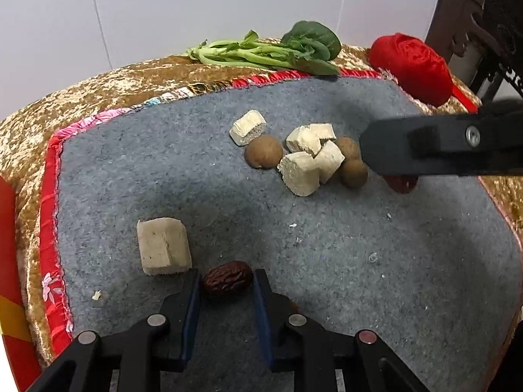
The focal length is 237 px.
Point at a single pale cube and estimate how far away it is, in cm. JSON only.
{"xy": [162, 246], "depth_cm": 11.0}
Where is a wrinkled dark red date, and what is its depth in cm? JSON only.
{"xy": [227, 281], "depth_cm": 11.2}
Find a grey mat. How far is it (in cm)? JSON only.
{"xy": [344, 261], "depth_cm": 12.9}
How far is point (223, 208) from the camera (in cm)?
14.5
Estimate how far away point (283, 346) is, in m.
0.069
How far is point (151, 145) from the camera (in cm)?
16.2
